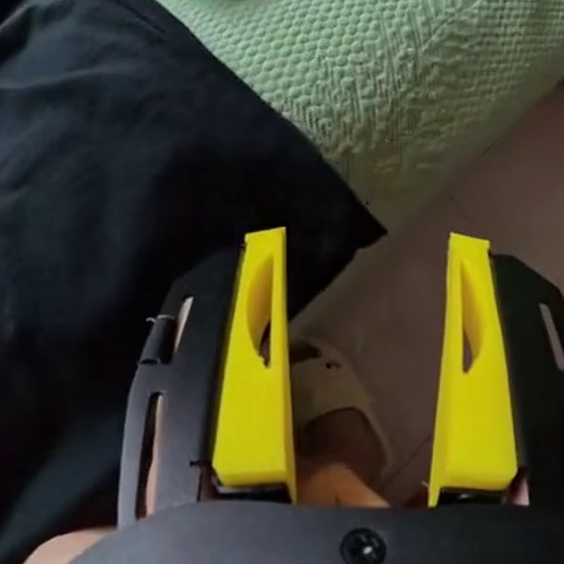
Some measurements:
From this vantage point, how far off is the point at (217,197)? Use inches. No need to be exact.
about 9 inches

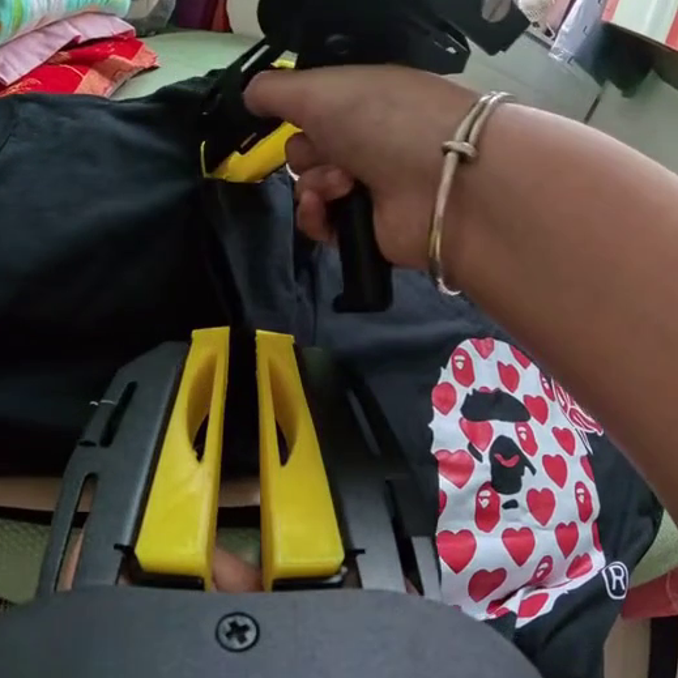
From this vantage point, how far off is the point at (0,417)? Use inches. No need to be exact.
about 5 inches

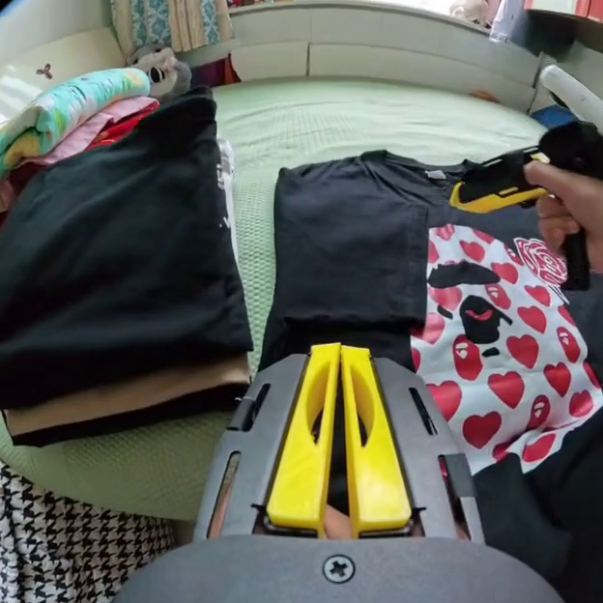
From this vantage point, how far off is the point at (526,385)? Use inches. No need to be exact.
about 9 inches

